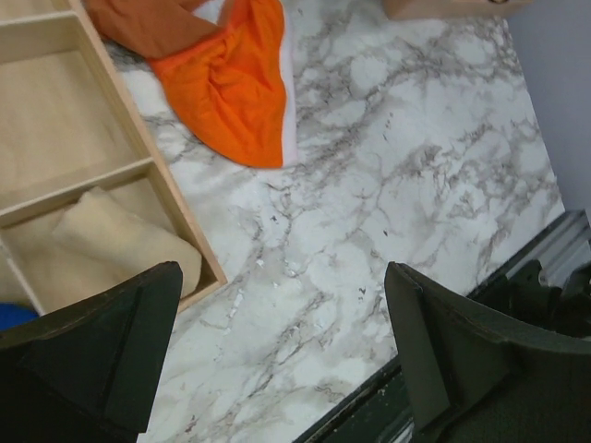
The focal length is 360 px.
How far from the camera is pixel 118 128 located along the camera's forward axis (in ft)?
0.982

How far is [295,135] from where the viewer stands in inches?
15.20

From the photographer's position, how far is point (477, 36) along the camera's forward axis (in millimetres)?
598

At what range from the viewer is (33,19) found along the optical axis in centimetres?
23.8

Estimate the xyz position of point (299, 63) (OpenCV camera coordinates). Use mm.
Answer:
(1, -183, 405)

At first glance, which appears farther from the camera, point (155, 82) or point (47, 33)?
point (155, 82)

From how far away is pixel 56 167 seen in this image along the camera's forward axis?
0.901 ft

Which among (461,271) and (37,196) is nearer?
(37,196)

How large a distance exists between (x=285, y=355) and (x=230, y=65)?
0.946ft

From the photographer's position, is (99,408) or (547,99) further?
(547,99)

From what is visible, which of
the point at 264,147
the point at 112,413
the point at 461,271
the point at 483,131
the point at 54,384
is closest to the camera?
the point at 54,384

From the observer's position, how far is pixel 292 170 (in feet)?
1.271

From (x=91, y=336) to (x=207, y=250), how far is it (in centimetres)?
20.0

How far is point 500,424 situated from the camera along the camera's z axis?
0.224 feet

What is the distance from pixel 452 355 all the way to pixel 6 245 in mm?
257

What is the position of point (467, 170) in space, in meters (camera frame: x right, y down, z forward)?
(0.256, -0.084, 0.545)

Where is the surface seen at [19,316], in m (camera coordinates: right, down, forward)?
(-0.177, 0.057, 0.227)

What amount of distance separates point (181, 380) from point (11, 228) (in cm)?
17.6

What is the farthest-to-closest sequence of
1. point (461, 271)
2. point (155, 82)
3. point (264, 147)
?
point (461, 271)
point (264, 147)
point (155, 82)

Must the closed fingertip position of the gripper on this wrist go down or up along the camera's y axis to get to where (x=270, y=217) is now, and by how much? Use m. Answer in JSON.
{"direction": "up", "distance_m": 0.028}

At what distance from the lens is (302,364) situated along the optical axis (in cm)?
37.1

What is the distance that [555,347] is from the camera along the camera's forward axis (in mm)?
62

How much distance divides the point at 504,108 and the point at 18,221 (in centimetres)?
69.3

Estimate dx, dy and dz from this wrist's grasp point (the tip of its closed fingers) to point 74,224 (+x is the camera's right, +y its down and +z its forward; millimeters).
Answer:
(-139, -20, 84)

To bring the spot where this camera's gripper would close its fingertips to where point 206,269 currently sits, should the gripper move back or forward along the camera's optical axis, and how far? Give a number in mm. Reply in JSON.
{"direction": "forward", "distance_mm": 138}

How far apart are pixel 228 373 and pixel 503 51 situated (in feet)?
2.261

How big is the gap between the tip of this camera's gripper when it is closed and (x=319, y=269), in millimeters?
247
